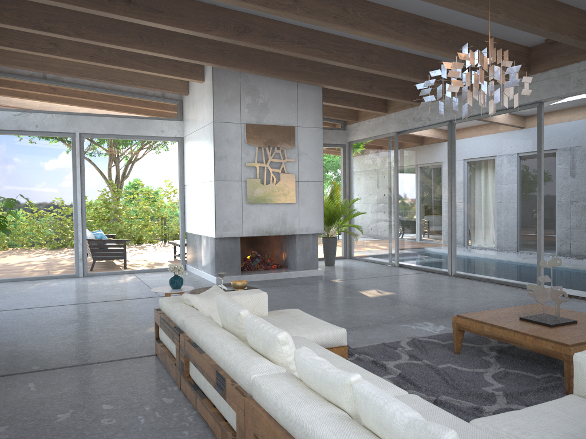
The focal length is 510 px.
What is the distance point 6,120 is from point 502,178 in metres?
8.42

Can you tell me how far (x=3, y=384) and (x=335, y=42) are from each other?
5800 mm

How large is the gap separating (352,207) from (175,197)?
374 cm

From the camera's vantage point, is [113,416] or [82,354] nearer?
[113,416]

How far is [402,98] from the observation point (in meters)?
9.19

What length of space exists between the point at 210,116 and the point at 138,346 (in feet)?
15.4

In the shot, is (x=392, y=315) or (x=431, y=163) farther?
(x=431, y=163)

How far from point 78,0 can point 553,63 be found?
20.1 ft

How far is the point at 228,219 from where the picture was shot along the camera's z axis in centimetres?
848

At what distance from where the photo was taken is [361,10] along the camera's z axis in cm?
604

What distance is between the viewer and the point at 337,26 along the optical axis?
5910 millimetres

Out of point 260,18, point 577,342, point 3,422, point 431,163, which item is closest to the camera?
point 3,422

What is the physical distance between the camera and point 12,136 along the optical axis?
8.97 metres

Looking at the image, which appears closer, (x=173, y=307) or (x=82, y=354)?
(x=173, y=307)

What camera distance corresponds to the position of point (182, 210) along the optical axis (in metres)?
10.3

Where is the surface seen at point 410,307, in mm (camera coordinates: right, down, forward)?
(1478, 1104, 6380)

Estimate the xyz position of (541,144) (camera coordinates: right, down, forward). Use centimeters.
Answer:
(357, -108, 731)

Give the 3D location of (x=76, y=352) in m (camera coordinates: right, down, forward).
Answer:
(-1.97, 1.21, 4.61)

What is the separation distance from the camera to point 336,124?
11.8m

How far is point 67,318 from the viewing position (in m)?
5.99

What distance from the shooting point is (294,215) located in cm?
900

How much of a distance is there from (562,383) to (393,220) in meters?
6.91

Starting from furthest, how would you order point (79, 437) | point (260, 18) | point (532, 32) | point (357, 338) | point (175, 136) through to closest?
point (175, 136)
point (260, 18)
point (532, 32)
point (357, 338)
point (79, 437)
